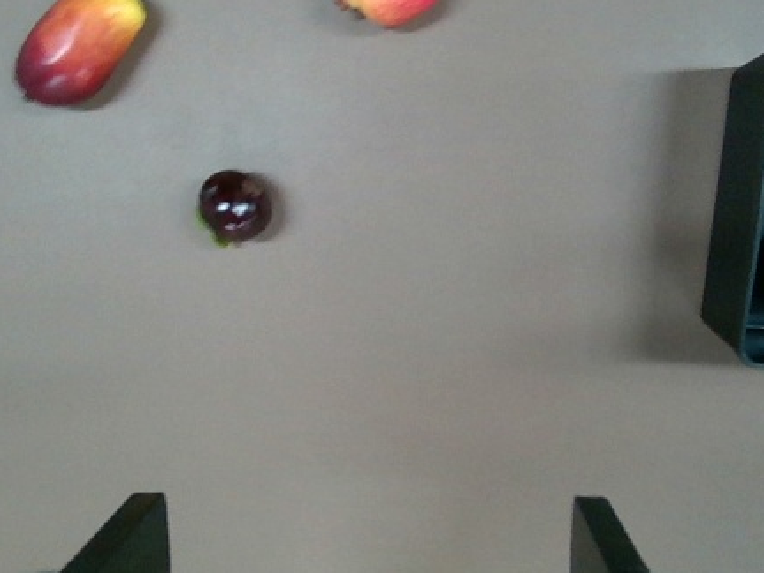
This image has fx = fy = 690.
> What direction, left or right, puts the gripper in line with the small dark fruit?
left
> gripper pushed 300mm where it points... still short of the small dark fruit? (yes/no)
yes
